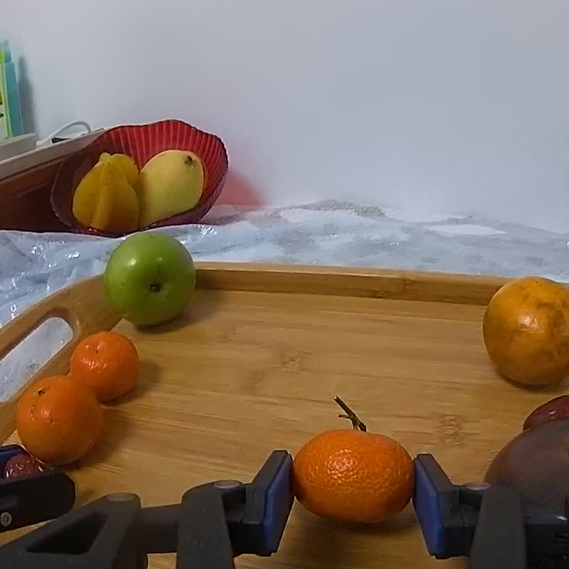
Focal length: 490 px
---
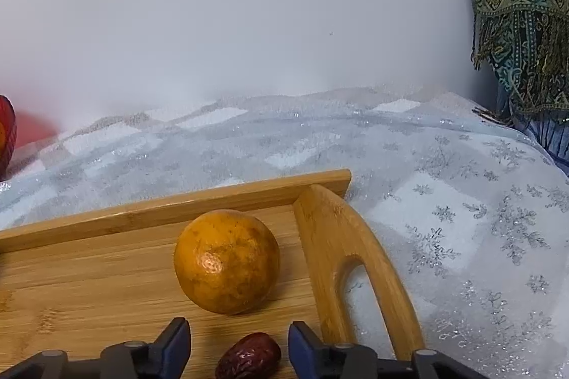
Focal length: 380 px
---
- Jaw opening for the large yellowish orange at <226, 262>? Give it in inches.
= 2.1
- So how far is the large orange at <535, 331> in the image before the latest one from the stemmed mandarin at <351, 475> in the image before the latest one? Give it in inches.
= 4.8
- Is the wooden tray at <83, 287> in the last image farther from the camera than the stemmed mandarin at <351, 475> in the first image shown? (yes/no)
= yes
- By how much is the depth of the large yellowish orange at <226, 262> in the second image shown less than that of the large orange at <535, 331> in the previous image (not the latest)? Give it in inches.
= 1.4
